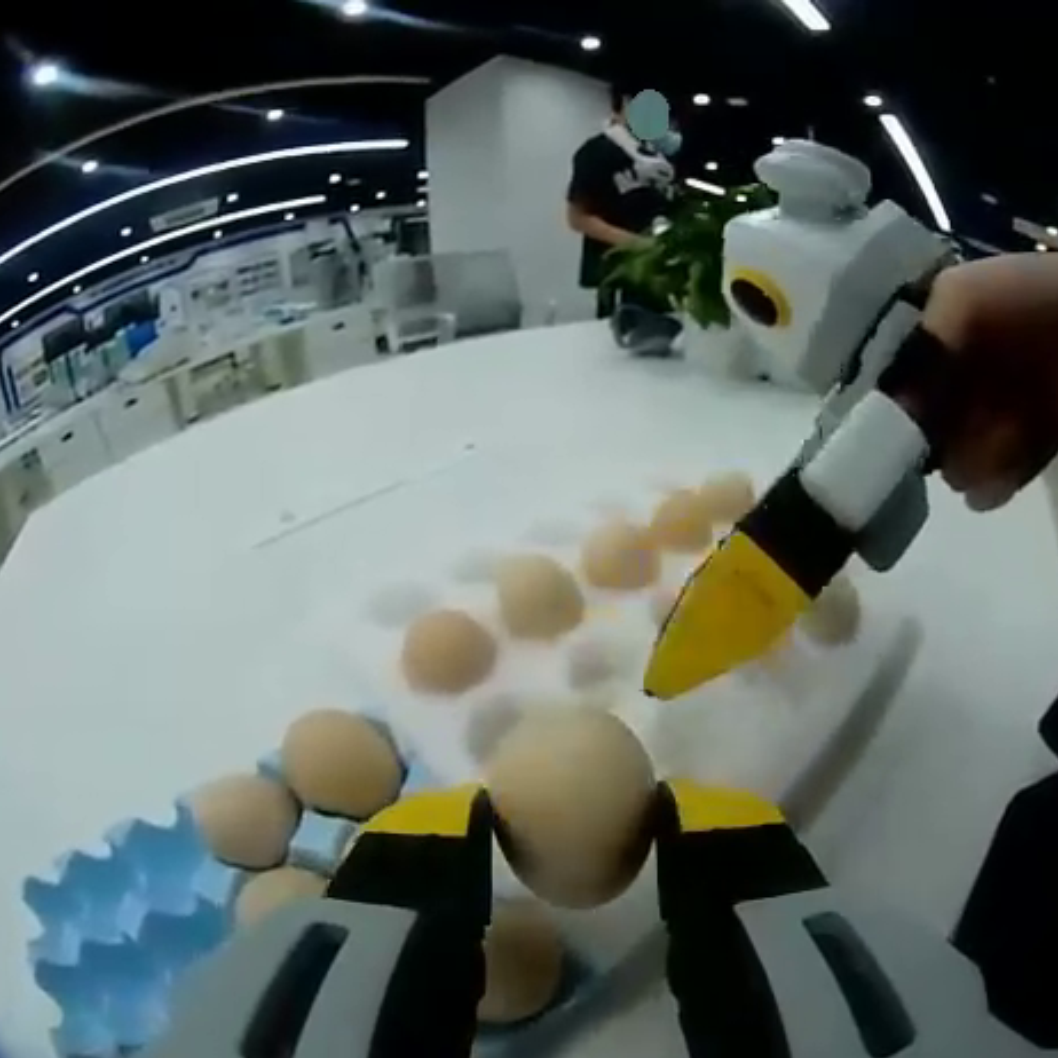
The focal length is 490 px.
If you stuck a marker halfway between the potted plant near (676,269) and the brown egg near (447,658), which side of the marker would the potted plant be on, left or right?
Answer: right
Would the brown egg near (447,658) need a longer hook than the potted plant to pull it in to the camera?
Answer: no
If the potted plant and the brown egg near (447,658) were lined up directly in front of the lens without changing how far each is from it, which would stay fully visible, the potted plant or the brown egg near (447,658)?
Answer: the brown egg
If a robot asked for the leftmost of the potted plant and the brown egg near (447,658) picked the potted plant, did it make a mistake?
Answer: yes
